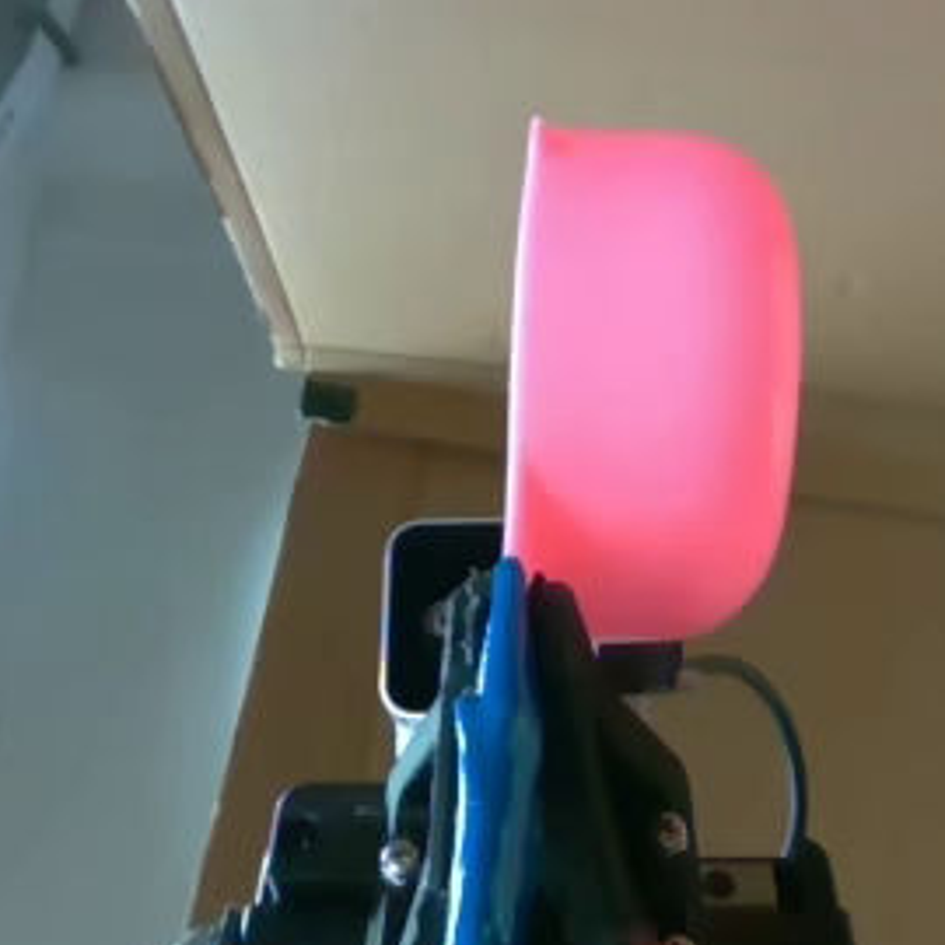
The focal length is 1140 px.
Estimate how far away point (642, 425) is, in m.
0.14
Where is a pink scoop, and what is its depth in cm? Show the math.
Pixel: (656, 285)
Opposite edges: (643, 637), (666, 133)
Apparent size = sqrt((666 - 643)**2 + (637 - 133)**2) = 505 px
Physical size ~ 6.8 cm
Depth = focal length * physical size / apparent size = 1140 * 6.8 / 505 = 15.4 cm
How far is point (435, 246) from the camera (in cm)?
100.9
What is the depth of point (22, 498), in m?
2.44
